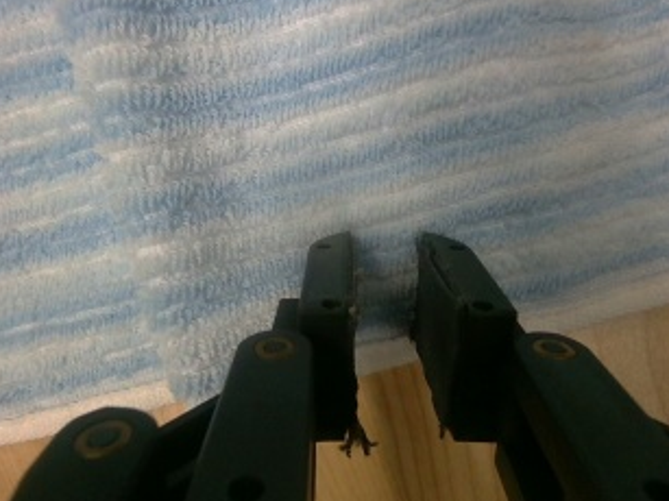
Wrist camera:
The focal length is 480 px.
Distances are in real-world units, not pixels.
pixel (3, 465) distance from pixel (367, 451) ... 0.096 m.
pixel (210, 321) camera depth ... 0.118 m.
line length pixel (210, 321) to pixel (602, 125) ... 0.105 m.
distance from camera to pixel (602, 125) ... 0.110 m.
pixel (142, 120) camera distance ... 0.112 m.
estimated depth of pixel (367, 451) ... 0.117 m.
